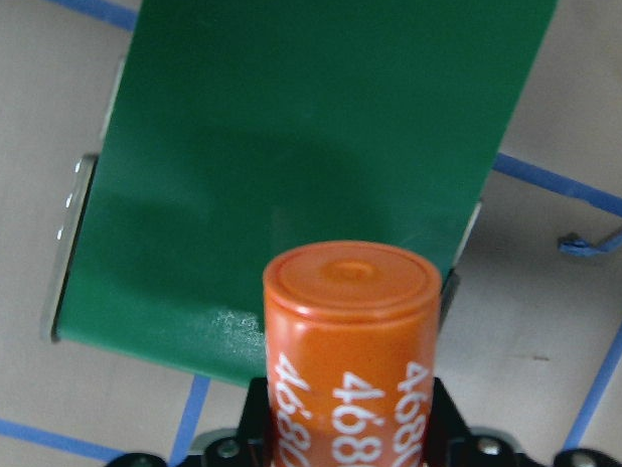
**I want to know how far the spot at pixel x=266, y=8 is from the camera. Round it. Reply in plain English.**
The spot at pixel x=266, y=8 is at a depth of 17 cm.

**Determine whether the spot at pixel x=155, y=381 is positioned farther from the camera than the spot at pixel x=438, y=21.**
Yes.

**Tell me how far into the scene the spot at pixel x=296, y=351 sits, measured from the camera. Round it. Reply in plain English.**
In camera coordinates, the spot at pixel x=296, y=351 has a depth of 11 cm.

